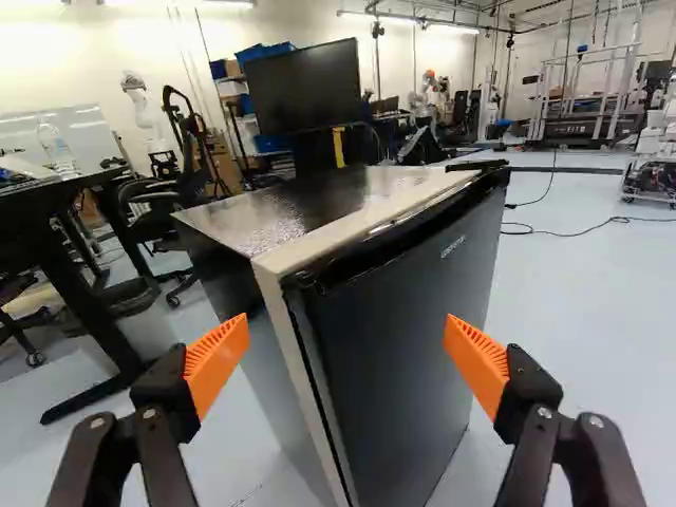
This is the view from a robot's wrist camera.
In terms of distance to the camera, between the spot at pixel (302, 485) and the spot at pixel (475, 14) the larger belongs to the spot at pixel (475, 14).
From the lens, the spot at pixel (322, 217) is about 12 inches away.
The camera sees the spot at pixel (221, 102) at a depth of 164 inches.
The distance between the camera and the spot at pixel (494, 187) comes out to 16 inches.
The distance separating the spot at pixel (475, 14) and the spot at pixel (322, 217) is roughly 364 inches.
